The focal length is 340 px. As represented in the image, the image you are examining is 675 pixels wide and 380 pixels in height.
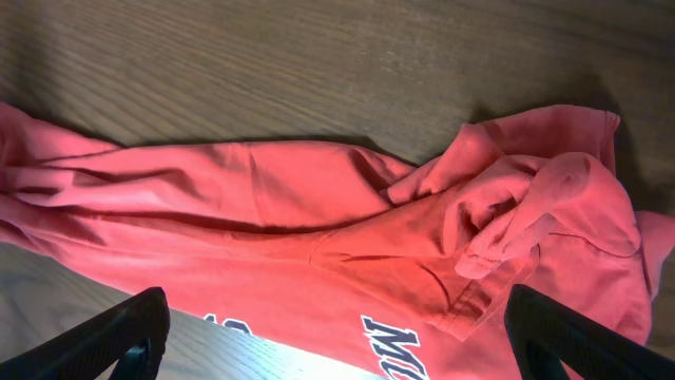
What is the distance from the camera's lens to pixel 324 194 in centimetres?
26.4

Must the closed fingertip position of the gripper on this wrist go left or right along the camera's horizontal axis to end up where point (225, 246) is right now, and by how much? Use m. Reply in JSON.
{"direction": "left", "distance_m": 0.089}

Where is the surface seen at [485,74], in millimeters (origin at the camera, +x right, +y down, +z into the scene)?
(110, -83, 247)

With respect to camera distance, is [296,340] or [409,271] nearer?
[409,271]

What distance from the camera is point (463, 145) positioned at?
0.224 m

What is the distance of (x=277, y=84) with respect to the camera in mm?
292

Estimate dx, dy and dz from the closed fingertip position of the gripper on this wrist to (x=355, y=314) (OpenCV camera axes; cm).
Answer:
(1.7, 6.3, 17.3)

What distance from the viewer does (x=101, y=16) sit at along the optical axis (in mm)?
339

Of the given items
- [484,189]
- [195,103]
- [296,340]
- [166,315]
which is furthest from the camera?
[195,103]

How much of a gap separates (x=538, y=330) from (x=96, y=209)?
0.371 meters

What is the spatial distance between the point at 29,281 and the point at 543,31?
1.854 feet

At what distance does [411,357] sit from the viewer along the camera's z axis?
25.3 cm

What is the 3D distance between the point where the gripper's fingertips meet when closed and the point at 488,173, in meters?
0.136

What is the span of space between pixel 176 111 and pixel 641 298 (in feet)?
1.220

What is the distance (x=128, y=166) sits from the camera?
1.063 feet

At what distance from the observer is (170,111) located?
0.323m

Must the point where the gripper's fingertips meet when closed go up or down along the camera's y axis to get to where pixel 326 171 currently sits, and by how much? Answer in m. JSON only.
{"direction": "up", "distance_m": 0.048}

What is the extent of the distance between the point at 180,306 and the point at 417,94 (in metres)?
0.283

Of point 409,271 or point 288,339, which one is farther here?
point 288,339

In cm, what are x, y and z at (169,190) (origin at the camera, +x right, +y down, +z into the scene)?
(-14.6, 0.2, 30.1)

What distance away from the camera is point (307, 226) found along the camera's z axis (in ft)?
0.886

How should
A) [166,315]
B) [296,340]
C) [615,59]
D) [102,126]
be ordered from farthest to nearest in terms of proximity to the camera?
1. [102,126]
2. [296,340]
3. [615,59]
4. [166,315]

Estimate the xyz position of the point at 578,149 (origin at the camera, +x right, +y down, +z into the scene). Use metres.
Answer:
(0.151, -0.024, 0.210)

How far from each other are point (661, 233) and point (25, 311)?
0.594 metres

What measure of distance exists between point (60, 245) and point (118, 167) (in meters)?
0.097

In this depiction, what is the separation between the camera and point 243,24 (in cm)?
29.7

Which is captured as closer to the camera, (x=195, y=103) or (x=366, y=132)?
(x=366, y=132)
